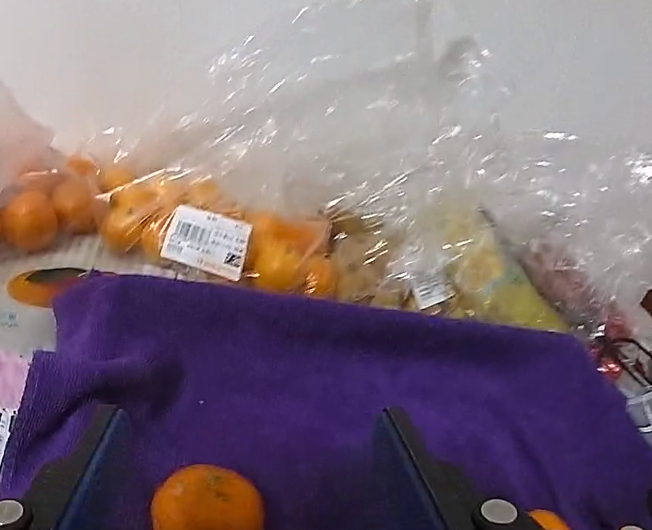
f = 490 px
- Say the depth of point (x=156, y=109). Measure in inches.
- 13.3 in
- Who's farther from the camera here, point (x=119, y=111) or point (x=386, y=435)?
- point (x=119, y=111)
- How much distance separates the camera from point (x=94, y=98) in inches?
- 12.8 in
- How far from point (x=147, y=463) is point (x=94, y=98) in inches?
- 10.6 in
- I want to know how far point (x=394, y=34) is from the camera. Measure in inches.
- 11.3 in
